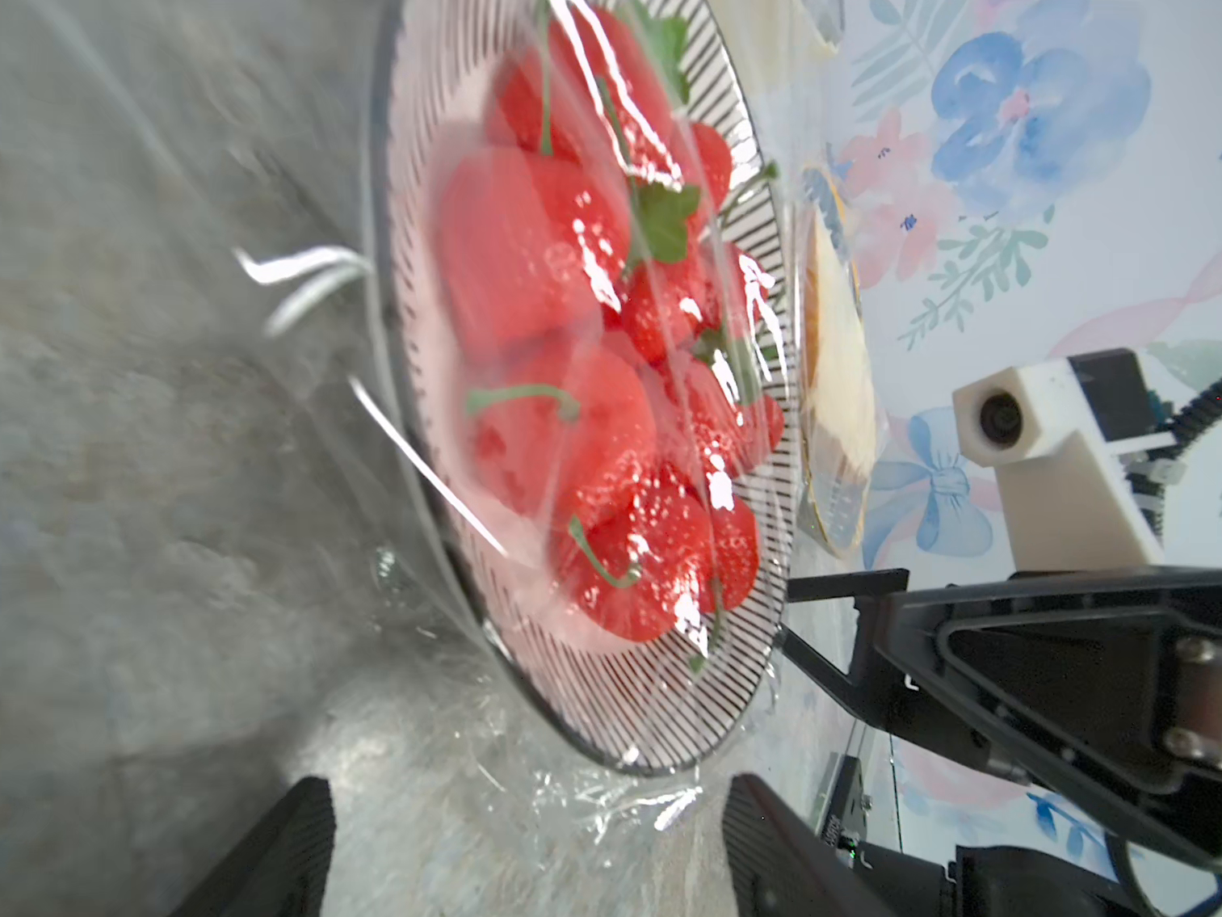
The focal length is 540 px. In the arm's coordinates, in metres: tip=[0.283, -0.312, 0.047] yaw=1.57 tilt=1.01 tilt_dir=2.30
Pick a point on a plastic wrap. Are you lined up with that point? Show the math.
Plastic wrap: at (611, 383)
Where the gripper would land if lowered straight down: (412, 751)
Gap right in the image: about 0.018 m
Gap up in the image: about 0.072 m
Image right, in the arm's axes = (cos(yaw), sin(yaw)) = (cos(1.57), sin(1.57)) = (0.001, 1.000)
Image up, in the arm's axes = (-sin(yaw), cos(yaw)) = (-1.000, 0.001)
Move = gap right * image right + gap up * image up = 0.018 * (0.001, 1.000) + 0.072 * (-1.000, 0.001) = (-0.072, 0.018) m
Goal = tip + move = (0.283, -0.312) + (-0.072, 0.018) = (0.211, -0.294) m
Distance to move = sqrt((-0.072)^2 + 0.018^2) = 0.074 m
Lined up (within 0.02 m)? 0.074 >= 0.02, so no
